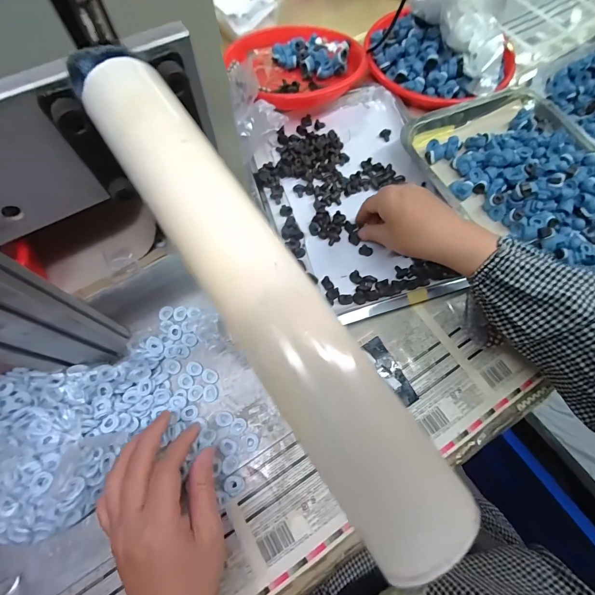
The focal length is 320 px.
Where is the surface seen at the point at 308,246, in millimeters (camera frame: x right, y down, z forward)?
(14, -65, 413)

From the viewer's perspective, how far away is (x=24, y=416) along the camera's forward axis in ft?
0.903

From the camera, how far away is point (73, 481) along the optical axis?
27.1 cm

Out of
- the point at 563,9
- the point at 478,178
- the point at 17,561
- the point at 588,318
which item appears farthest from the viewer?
the point at 563,9

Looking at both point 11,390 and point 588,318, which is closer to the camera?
point 588,318

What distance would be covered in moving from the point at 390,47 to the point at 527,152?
0.268 meters

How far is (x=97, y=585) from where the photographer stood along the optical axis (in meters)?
0.290

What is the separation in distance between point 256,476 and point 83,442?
6.29 inches

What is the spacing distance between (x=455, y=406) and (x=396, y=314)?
0.117 metres

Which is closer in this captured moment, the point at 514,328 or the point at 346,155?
the point at 514,328

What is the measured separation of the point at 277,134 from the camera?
473 millimetres

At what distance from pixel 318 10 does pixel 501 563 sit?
84.8 centimetres

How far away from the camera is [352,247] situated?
1.375ft

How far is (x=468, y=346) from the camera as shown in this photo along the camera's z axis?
14.71 inches

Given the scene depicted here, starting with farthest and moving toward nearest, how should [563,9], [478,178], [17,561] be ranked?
1. [563,9]
2. [478,178]
3. [17,561]

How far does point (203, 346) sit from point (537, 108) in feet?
1.922

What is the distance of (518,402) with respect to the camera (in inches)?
13.77

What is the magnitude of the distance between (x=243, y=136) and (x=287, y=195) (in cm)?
9.2

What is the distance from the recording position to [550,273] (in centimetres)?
26.9

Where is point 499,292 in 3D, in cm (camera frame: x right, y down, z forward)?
(18.2, -0.5, 29.1)

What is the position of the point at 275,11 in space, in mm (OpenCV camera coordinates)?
(-39, -493, 556)

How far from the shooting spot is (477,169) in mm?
418

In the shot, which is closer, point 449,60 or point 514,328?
point 514,328
